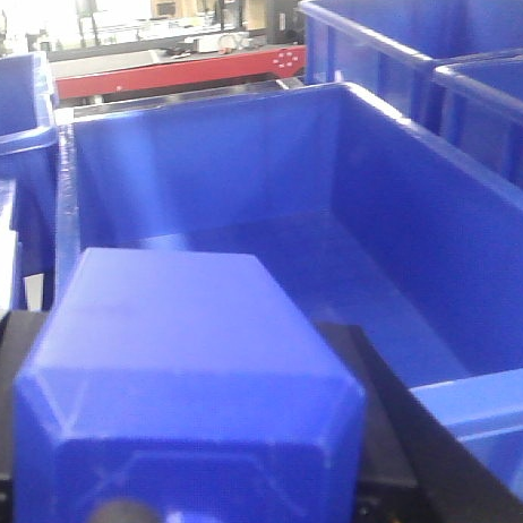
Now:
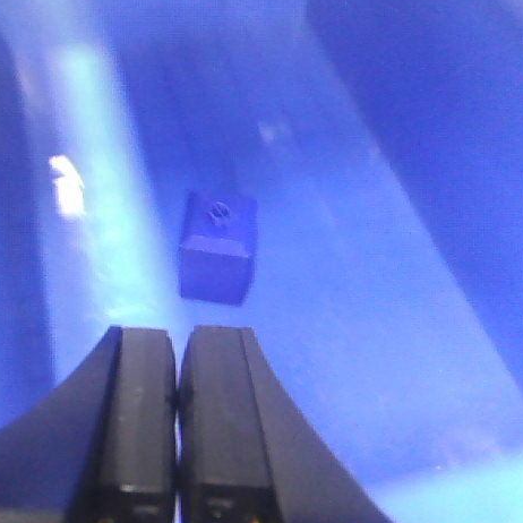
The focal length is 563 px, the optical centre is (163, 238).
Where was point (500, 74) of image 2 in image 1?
[462, 215]
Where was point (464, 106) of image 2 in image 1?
[446, 243]
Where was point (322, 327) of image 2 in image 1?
hidden
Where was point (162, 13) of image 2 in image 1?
[223, 203]
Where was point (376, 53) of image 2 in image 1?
[383, 221]
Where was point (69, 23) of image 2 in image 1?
[156, 210]
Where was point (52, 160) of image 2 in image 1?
hidden
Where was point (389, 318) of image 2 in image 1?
hidden
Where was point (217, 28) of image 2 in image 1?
[264, 215]
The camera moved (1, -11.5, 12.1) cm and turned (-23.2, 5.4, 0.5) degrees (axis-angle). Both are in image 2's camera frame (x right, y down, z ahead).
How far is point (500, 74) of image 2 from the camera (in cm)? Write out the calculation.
Match in image 1: (462, 215)
Lens distortion: small
With the camera's turn undone = (462, 215) rotated by (23.2, -5.4, -0.5) degrees = (422, -27)
Parallax in y = -27 - 74 = -101 px
Pixels from centre = -27 - 238 = -265 px
Depth = (focal length * move down - pixels from centre * move ahead) / parallax = (563 * (-11.5) - (-265) * 12.1) / (-101) = (-6474.5 - (-3206.5)) / (-101) = -3268 / (-101) = 32.4 cm
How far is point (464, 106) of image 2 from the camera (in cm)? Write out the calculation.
Match in image 1: (446, 243)
Lens distortion: small
With the camera's turn undone = (446, 243) rotated by (23.2, -5.4, -0.5) degrees = (401, 5)
Parallax in y = 5 - 106 = -101 px
Pixels from centre = 5 - 238 = -233 px
Depth = (focal length * move down - pixels from centre * move ahead) / parallax = (563 * (-11.5) - (-233) * 12.1) / (-101) = (-6474.5 - (-2819.3)) / (-101) = -3655.2 / (-101) = 36.2 cm
